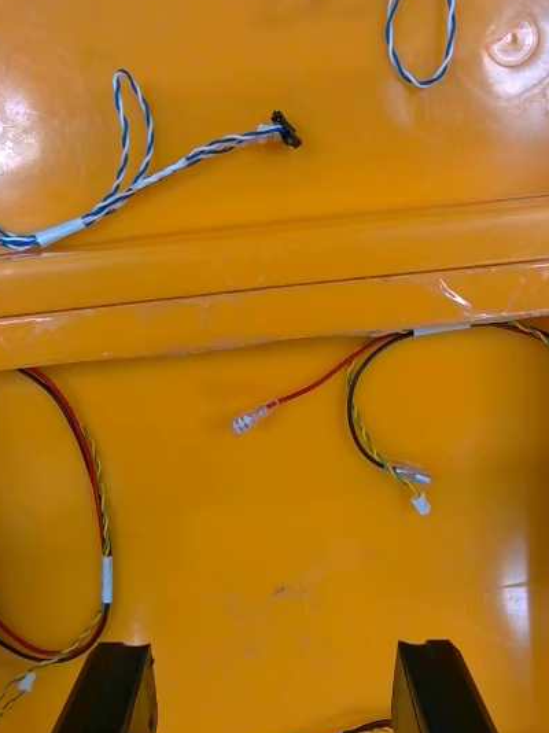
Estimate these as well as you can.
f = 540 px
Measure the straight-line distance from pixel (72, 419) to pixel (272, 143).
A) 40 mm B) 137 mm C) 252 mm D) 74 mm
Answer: B
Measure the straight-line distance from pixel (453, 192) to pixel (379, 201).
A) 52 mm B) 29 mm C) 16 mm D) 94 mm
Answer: B
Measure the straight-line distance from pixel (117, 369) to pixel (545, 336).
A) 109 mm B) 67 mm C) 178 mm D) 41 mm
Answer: C
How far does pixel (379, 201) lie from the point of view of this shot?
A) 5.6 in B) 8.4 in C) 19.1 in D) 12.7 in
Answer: B
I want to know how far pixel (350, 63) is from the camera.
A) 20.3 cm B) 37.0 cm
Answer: A
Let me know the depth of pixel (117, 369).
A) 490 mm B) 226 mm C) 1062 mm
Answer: B
